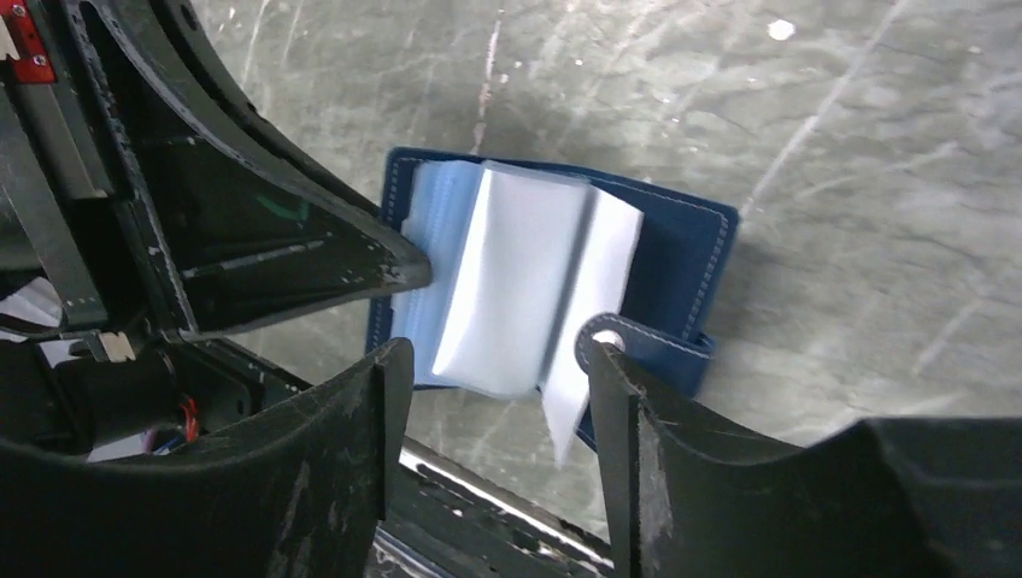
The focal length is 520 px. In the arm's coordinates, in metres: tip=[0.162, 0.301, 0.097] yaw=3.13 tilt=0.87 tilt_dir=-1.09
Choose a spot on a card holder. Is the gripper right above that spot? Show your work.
Card holder: pixel (689, 225)
Going straight down, the gripper lands at: (576, 320)
Error right in the image ≈ 0.040 m
Error up in the image ≈ 0.035 m
Image right, in the arm's axes = (cos(yaw), sin(yaw)) = (cos(3.13), sin(3.13)) = (-1.000, 0.012)
Image up, in the arm's axes = (-sin(yaw), cos(yaw)) = (-0.012, -1.000)
Move = error right · image right + error up · image up = 0.040 · (-1.000, 0.012) + 0.035 · (-0.012, -1.000) = (-0.040, -0.035) m
Goal = tip + move = (0.162, 0.301) + (-0.040, -0.035) = (0.122, 0.266) m
Length of the move = √((-0.040)² + (-0.035)²) = 0.053 m
Lined up (within 0.02 m)? 0.053 ≥ 0.02, so no
